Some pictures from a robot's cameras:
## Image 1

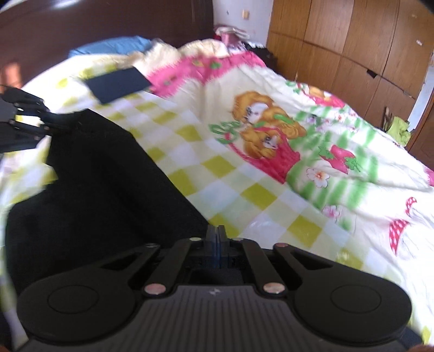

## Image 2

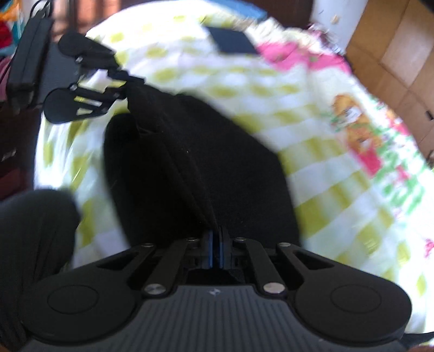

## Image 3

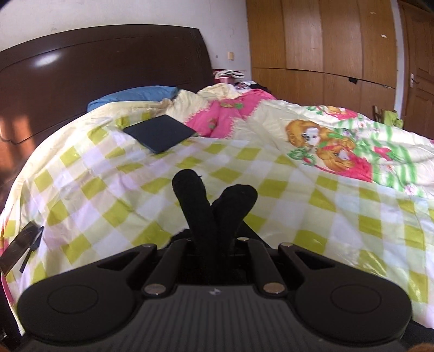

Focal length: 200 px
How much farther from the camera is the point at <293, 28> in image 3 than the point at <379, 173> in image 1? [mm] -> 1073
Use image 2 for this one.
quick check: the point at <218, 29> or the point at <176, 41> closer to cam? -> point at <176, 41>
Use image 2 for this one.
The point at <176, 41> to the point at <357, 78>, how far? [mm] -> 2033
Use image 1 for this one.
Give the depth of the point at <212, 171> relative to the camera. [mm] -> 403
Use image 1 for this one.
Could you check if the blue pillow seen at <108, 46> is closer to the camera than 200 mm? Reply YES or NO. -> NO
